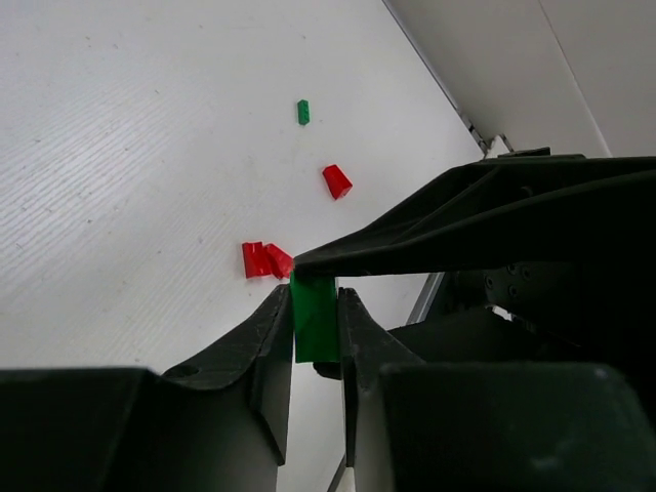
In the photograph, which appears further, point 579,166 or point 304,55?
point 304,55

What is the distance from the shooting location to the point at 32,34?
285 millimetres

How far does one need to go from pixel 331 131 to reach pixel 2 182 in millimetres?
301

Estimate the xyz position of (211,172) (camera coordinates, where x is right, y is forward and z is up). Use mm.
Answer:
(-105, 352, 70)

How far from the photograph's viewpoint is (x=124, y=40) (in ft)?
1.066

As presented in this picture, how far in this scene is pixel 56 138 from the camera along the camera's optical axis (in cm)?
28.3

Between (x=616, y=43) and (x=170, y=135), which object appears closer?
(x=170, y=135)

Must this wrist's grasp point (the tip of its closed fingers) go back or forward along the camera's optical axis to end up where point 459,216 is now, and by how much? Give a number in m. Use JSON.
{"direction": "back", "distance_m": 0.018}

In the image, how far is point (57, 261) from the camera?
27.2cm

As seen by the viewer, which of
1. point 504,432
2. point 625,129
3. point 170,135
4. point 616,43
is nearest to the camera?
point 504,432

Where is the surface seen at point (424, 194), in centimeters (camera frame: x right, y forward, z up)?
(3.5, 15.0, 2.2)

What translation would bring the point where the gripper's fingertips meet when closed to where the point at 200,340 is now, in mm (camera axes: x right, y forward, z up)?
(-99, 173, -56)

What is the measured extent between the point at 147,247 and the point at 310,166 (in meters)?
0.186

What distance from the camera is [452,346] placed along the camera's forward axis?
0.143 meters

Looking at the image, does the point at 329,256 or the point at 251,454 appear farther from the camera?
the point at 329,256

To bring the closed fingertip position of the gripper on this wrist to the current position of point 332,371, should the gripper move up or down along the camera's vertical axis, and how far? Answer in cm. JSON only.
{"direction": "down", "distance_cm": 2.7}

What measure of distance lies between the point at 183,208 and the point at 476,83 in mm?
522

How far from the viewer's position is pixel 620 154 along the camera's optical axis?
2.033 ft

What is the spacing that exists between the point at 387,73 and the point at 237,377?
1.764ft

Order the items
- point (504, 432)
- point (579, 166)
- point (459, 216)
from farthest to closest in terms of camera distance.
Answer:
1. point (459, 216)
2. point (579, 166)
3. point (504, 432)

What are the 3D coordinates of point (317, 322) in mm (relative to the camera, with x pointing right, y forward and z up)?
(-5, 137, -24)

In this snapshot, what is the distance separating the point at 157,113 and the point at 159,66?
44mm

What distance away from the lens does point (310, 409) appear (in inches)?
14.71

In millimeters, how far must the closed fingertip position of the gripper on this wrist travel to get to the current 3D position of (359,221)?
309

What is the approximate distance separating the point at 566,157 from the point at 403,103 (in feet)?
1.482

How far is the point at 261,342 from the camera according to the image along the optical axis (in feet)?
0.300

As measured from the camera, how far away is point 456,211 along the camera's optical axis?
131 mm
